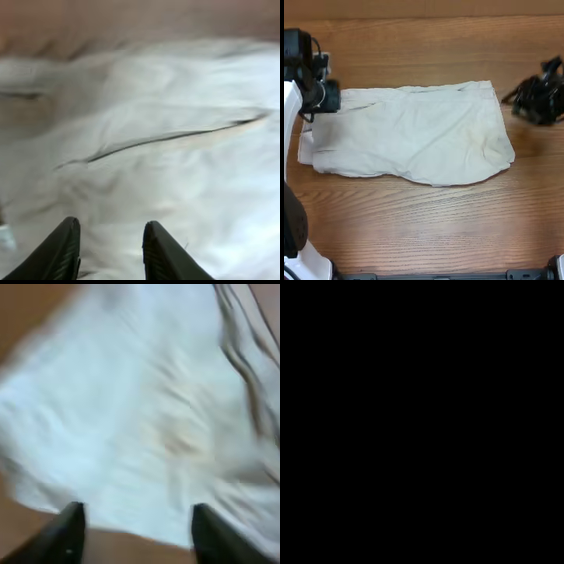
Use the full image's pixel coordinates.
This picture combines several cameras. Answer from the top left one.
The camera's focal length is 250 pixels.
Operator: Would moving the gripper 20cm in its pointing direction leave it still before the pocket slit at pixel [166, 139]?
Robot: no
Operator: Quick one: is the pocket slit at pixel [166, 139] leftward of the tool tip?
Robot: no
